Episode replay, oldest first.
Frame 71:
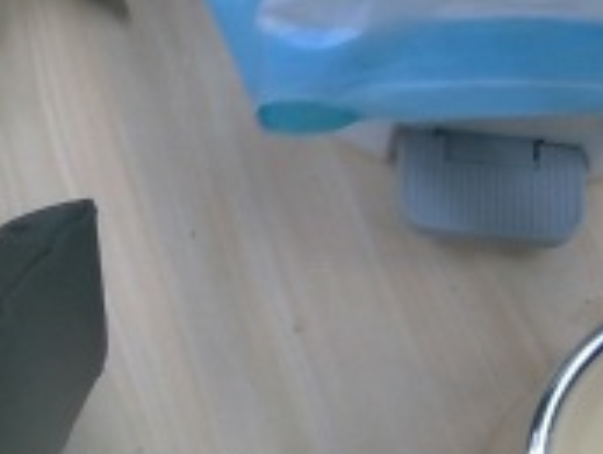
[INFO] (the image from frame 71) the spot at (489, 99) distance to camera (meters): 0.148
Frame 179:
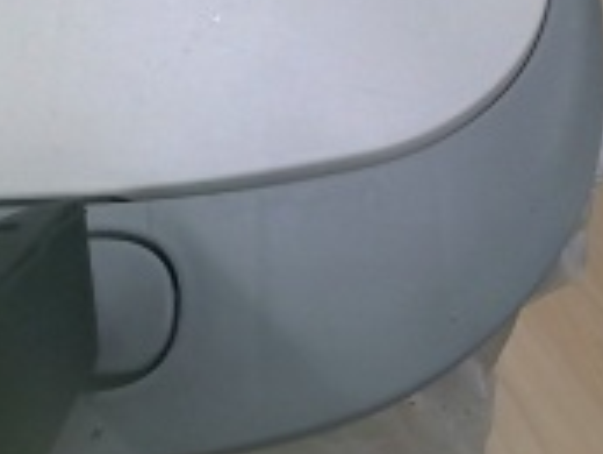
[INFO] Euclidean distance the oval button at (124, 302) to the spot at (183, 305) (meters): 0.008
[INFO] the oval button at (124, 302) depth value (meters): 0.105
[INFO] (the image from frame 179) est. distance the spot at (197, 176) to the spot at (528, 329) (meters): 0.285
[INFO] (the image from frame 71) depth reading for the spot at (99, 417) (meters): 0.281
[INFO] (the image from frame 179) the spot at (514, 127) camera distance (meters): 0.117
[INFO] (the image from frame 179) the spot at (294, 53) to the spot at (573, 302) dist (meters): 0.290
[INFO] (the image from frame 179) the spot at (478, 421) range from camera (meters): 0.118
